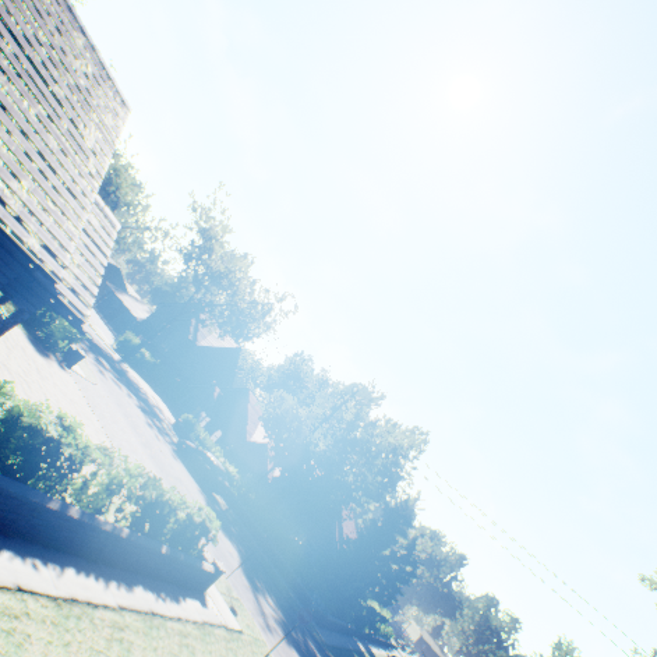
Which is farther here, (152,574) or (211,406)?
(211,406)

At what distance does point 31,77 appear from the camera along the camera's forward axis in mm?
9254

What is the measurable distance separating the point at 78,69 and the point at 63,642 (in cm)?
1214

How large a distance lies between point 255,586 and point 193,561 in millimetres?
9602

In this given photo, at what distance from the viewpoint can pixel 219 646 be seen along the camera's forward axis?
37.3 feet

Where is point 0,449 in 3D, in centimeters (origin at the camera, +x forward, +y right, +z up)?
(729, -562, -210)

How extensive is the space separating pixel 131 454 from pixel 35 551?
1173 centimetres

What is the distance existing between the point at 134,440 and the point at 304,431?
1186 centimetres

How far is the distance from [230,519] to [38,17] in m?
25.7

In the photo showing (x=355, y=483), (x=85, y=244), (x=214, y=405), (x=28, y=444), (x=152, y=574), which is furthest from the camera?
(x=214, y=405)

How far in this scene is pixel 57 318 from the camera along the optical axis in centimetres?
2085

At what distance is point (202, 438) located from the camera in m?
35.4

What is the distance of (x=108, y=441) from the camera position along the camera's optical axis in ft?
57.1

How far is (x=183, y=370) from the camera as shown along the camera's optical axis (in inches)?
2199

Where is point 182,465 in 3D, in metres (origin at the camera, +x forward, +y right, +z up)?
(27.67, -9.45, -8.84)

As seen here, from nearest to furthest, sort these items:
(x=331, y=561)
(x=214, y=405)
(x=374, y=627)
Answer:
(x=331, y=561) < (x=374, y=627) < (x=214, y=405)

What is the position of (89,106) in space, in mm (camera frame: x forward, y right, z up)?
(11133, -5897, 5392)

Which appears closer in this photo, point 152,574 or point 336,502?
point 152,574

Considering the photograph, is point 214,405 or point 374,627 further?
point 214,405

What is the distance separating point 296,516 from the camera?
3978 cm

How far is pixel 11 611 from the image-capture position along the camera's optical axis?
240 inches

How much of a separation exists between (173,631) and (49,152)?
35.9 ft

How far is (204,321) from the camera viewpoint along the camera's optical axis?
45.8 metres
